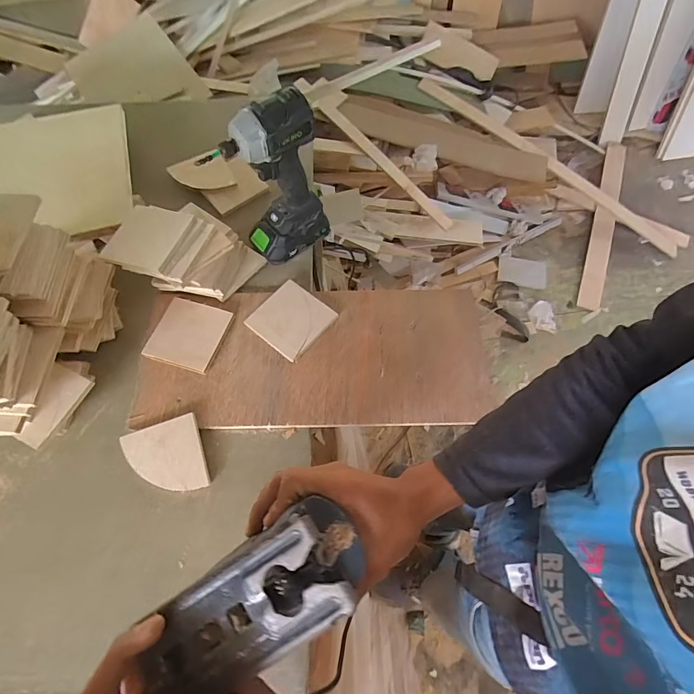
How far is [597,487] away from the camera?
0.281 meters

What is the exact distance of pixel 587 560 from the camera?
282 mm

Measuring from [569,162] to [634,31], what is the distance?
1.503ft

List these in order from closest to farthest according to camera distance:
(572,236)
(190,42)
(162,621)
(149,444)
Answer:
(162,621) < (149,444) < (190,42) < (572,236)

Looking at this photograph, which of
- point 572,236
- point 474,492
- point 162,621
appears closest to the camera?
point 162,621

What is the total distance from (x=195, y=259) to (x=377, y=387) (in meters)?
0.308

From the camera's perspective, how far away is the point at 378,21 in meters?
1.577

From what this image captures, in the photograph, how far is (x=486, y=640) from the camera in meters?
0.452

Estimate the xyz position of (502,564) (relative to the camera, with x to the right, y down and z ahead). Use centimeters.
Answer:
(15.9, 22.3, 41.5)

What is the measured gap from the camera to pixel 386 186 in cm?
137.7

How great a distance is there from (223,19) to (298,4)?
0.827ft

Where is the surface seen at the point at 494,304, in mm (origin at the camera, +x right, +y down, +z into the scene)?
(536, -156, 1475)

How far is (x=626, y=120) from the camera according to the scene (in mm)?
1679

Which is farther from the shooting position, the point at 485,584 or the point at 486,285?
the point at 486,285

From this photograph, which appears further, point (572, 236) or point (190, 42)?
point (572, 236)

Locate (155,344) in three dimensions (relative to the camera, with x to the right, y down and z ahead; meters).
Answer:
(-0.272, -0.003, 0.575)

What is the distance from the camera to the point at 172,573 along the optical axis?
479 mm

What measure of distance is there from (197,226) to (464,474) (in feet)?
1.533

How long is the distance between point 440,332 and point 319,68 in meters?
1.239

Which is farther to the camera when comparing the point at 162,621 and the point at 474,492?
the point at 474,492

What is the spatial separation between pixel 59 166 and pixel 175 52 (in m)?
0.872

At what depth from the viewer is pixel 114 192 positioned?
651 millimetres

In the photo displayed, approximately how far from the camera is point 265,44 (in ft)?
4.633
